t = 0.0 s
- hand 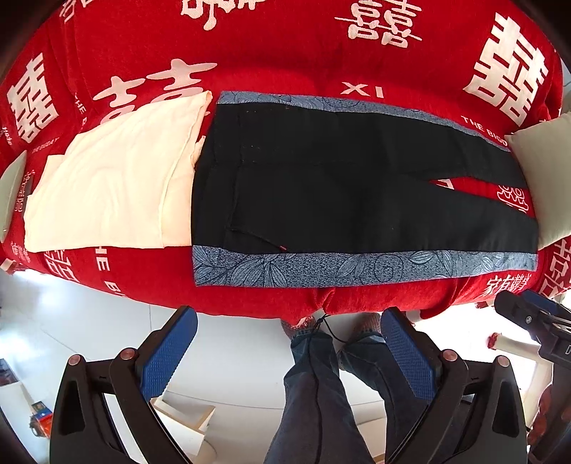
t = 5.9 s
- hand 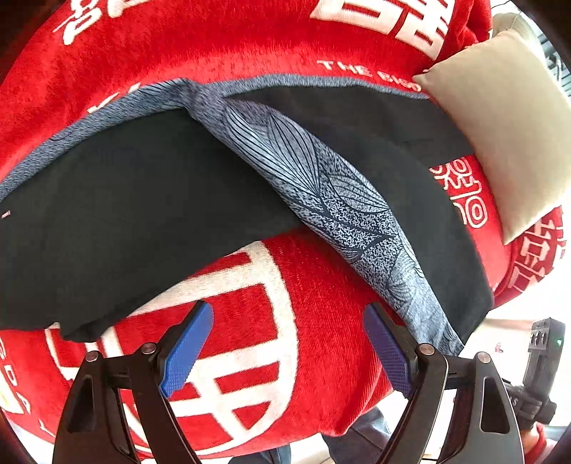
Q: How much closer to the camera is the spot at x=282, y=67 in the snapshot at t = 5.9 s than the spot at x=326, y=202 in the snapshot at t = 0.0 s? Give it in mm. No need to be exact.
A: 90
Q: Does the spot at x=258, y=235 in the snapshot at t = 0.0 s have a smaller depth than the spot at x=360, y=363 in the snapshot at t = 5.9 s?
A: no
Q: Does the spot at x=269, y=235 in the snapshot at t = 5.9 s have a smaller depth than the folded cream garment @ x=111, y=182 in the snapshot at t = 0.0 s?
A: yes
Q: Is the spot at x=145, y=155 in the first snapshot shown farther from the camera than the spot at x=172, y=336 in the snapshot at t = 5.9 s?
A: yes
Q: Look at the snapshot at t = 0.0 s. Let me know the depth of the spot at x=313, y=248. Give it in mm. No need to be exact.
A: 314
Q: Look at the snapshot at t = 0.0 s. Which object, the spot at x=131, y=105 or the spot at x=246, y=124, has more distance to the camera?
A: spot at x=131, y=105
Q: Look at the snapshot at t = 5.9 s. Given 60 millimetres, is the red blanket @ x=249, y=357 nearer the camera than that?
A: no
